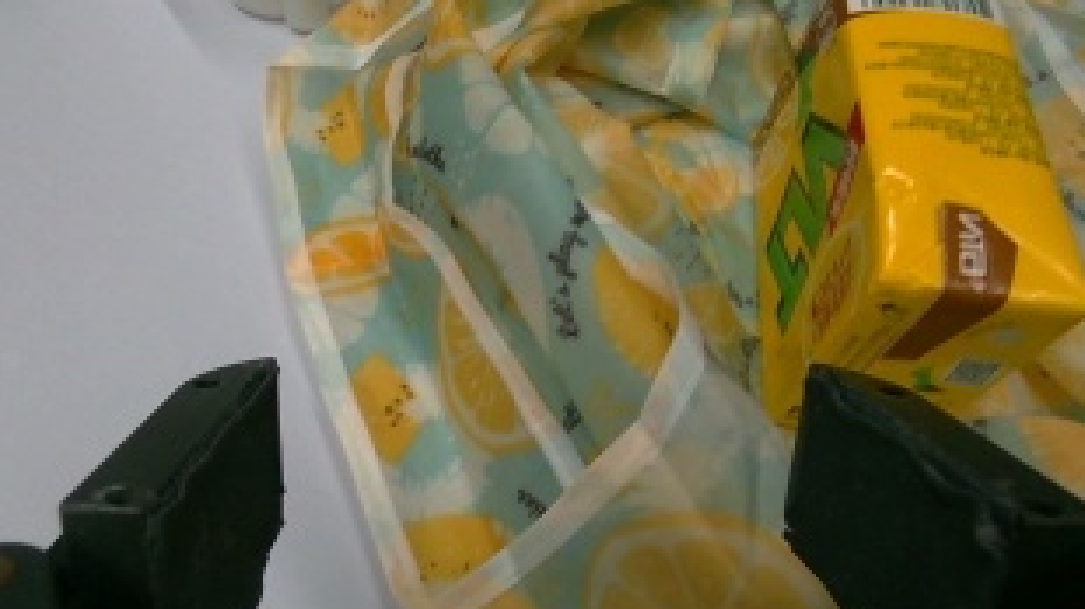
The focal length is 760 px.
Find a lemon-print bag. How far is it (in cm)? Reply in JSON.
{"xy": [516, 110], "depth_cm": 17.3}
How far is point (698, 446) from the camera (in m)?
0.139
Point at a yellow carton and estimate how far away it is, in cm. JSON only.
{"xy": [922, 271], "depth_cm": 14.6}
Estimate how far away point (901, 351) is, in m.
0.162
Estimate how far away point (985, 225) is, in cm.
15.0
